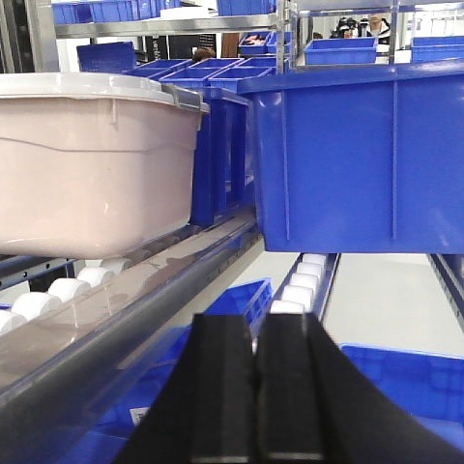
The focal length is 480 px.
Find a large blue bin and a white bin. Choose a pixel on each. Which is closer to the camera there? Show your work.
Large blue bin: pixel (445, 163), depth ≈ 42.4 cm
White bin: pixel (64, 164), depth ≈ 38.1 cm
Depths: 38.1 < 42.4
Closer: white bin
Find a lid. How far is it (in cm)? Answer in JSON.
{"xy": [79, 86], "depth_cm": 35.4}
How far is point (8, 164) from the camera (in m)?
0.392
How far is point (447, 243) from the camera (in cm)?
44.1
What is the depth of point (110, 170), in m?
0.387
